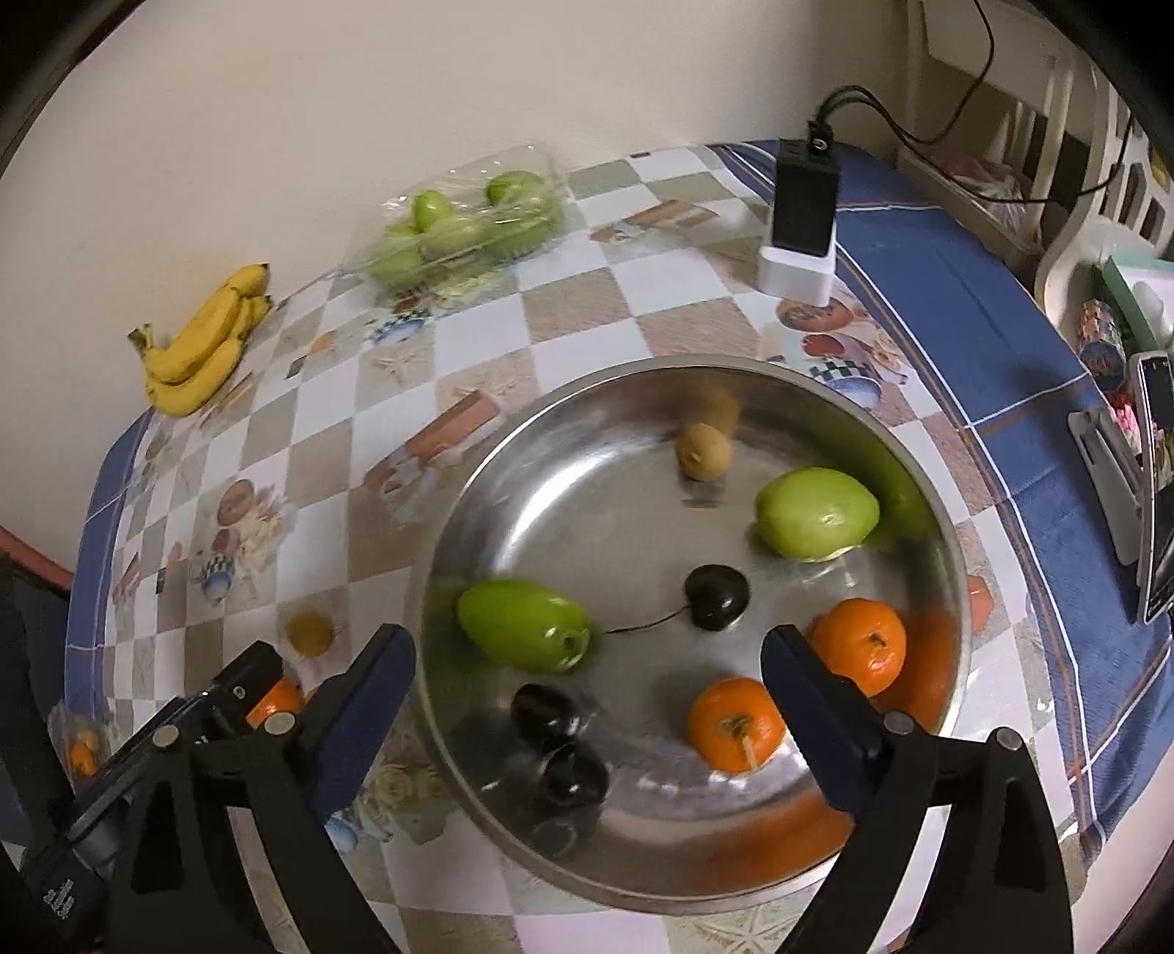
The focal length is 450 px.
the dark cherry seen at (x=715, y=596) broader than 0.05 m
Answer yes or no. No
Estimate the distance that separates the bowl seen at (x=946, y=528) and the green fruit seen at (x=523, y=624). The segment joining the bowl seen at (x=946, y=528) and the green fruit seen at (x=523, y=624) has a length of 0.179 m.
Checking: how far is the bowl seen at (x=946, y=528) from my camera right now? The distance from the camera to the bowl seen at (x=946, y=528) is 0.142 m.
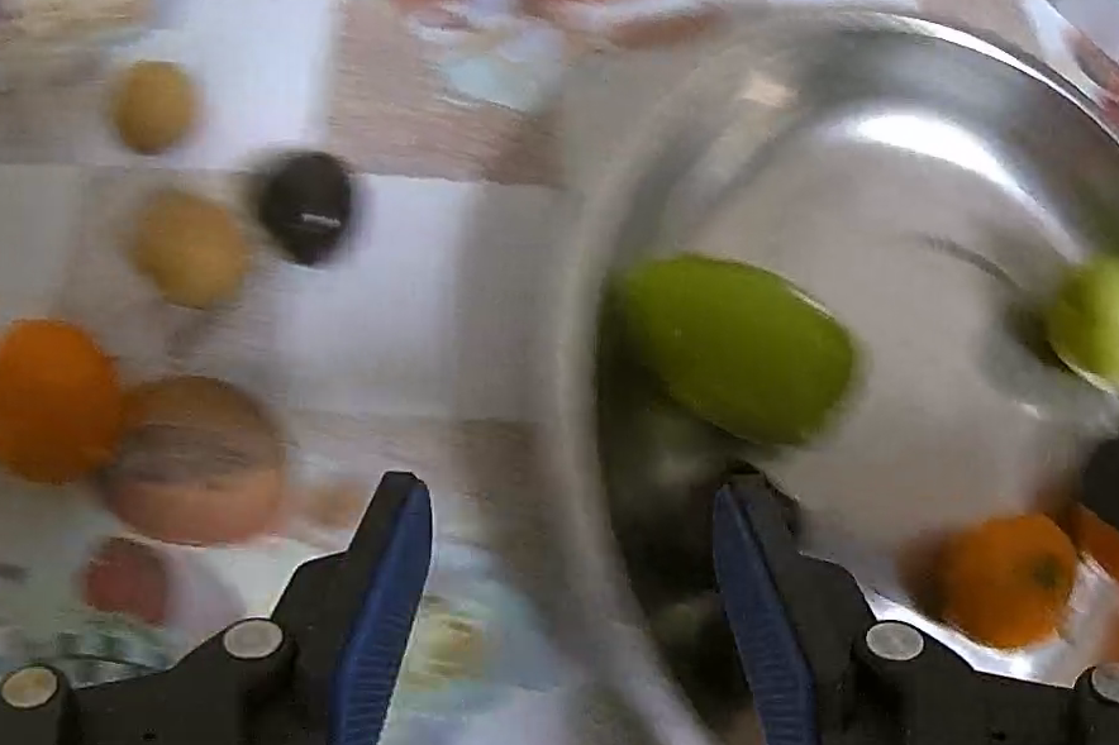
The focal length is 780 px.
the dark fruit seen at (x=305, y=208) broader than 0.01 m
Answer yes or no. Yes
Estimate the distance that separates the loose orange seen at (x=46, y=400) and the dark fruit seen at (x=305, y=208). The segment joining the loose orange seen at (x=46, y=400) and the dark fruit seen at (x=305, y=208) has a length of 0.074 m.
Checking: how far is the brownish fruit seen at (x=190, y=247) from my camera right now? The distance from the camera to the brownish fruit seen at (x=190, y=247) is 0.161 m.
